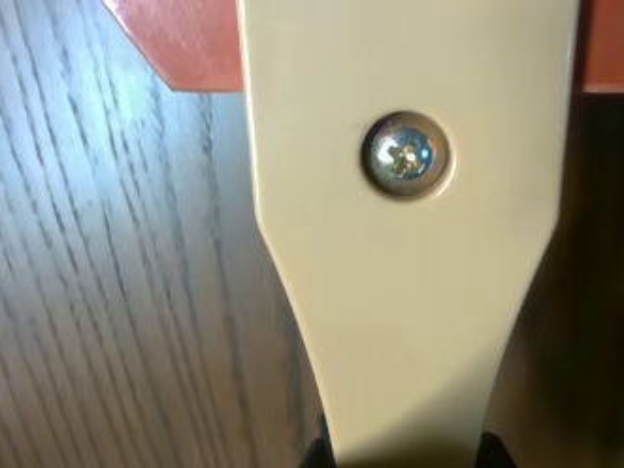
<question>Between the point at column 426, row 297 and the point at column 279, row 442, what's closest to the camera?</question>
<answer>Pretty sure it's the point at column 426, row 297.</answer>
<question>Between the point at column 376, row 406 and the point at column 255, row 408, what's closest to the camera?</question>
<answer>Pretty sure it's the point at column 376, row 406.</answer>
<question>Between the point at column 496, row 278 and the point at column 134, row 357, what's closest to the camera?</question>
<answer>Pretty sure it's the point at column 496, row 278.</answer>
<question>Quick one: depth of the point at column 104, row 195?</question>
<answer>Close to 16.3 centimetres.</answer>
